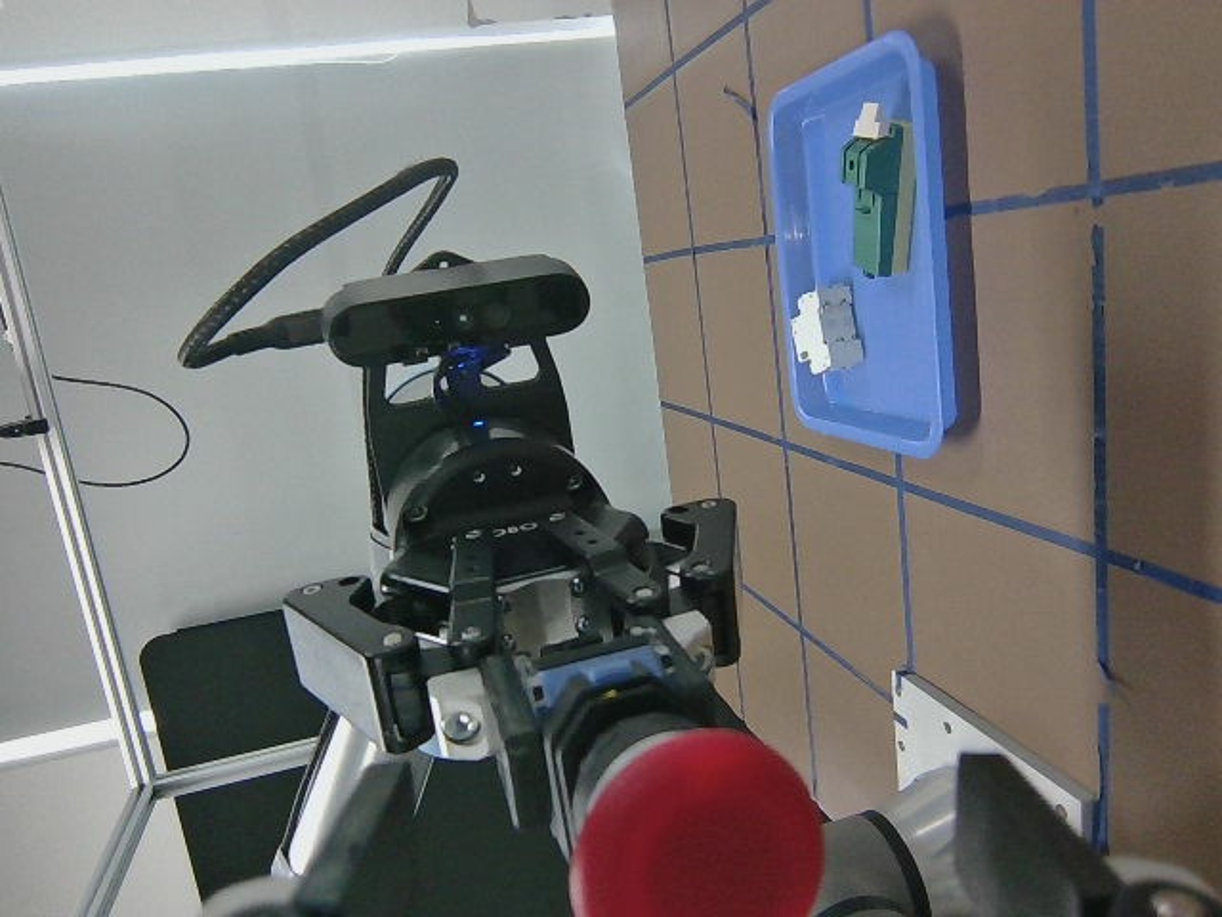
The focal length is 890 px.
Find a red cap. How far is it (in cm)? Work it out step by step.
Location: (707, 830)
Edge pixels: (587, 823), (820, 823)
Apparent size = 820 - 587 = 233 px
Real size ≈ 3.5 cm
Distance = focal length * real size / apparent size = 890 * 3.5 / 233 = 13.4 cm
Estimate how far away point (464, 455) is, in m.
0.280
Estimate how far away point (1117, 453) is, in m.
0.570
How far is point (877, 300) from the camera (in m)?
0.805
